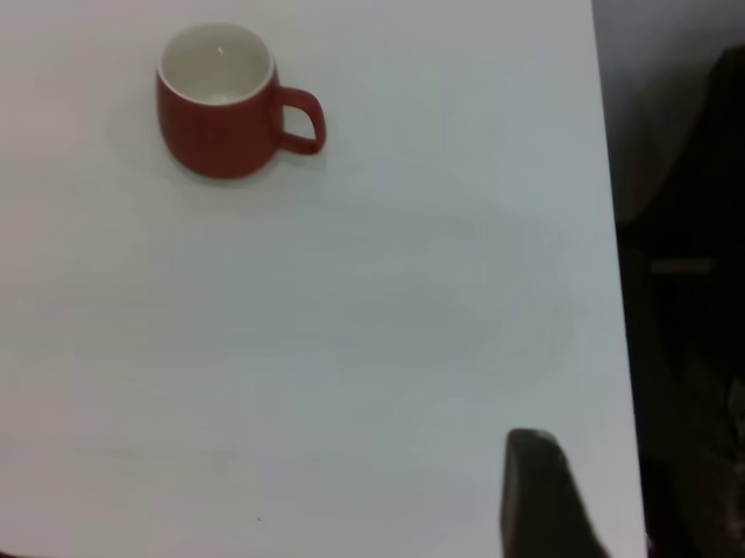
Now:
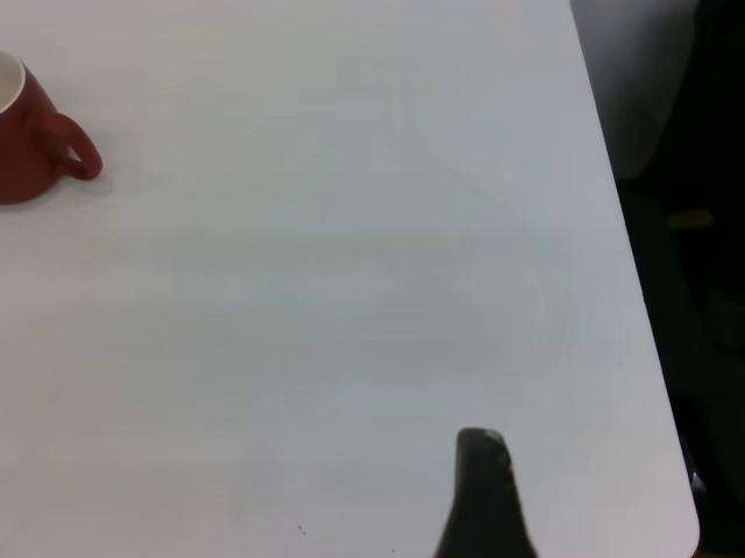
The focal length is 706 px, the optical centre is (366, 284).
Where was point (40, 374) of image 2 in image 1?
[22, 334]
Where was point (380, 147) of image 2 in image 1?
[389, 147]
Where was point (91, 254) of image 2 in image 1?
[87, 218]
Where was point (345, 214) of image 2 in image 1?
[346, 211]
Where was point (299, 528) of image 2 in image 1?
[262, 519]
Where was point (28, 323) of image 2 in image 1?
[16, 281]
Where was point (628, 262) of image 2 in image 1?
[618, 295]
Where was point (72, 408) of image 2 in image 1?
[51, 372]
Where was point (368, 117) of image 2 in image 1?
[382, 115]
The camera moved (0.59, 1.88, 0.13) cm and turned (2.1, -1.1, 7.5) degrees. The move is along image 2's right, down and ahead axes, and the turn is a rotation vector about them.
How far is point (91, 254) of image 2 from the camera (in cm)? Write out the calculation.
Same point in image 1: (87, 218)
Lens distortion: small
Corrected for the turn = (87, 218) rotated by (-2.1, 1.1, -7.5) degrees = (99, 280)
Shift in y = 280 - 254 = 26 px
Pixels from centre = 280 - 284 = -4 px
Depth = (focal length * move down - pixels from centre * move ahead) / shift = (706 * 1.88 - (-4) * 0.13) / 26 = (1327.28 - (-0.52)) / 26 = 1327.8 / 26 = 51.1 cm
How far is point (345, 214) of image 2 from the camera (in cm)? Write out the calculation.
Same point in image 1: (346, 211)
Lens distortion: small
Corrected for the turn = (346, 211) rotated by (-2.1, 1.1, -7.5) degrees = (352, 239)
Shift in y = 239 - 214 = 25 px
Pixels from centre = 239 - 284 = -45 px
Depth = (focal length * move down - pixels from centre * move ahead) / shift = (706 * 1.88 - (-45) * 0.13) / 25 = (1327.28 - (-5.85)) / 25 = 1333.13 / 25 = 53.3 cm
